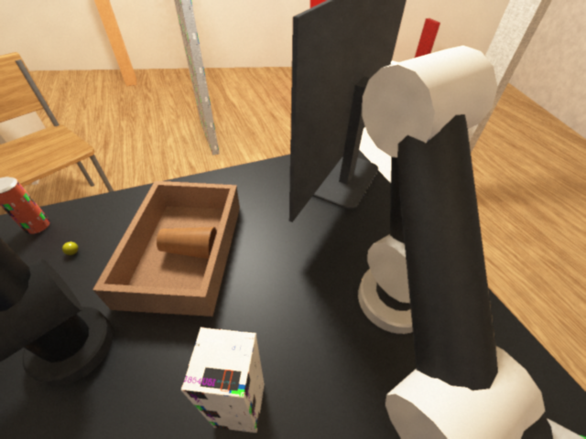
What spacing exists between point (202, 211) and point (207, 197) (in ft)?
0.146

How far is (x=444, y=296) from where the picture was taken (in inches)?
12.44

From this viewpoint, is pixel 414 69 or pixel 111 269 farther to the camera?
pixel 111 269

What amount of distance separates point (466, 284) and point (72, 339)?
0.570 metres

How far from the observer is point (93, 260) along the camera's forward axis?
67.2cm

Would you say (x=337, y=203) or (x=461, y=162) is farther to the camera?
(x=337, y=203)

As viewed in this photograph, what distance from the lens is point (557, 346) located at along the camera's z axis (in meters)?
1.425

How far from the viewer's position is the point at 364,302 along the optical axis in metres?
0.581

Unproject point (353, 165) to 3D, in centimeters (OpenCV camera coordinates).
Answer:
(16.6, -14.8, 83.4)

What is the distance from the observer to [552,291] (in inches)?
64.00

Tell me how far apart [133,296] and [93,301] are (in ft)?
0.404

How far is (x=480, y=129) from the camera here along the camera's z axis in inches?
64.20

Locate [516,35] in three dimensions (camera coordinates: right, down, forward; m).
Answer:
(0.965, -0.795, 1.318)

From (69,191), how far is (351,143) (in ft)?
6.970

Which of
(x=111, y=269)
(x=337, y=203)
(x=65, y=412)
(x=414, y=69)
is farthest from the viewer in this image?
(x=337, y=203)

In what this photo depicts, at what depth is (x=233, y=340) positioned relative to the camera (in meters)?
0.352

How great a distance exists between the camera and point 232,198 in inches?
27.87
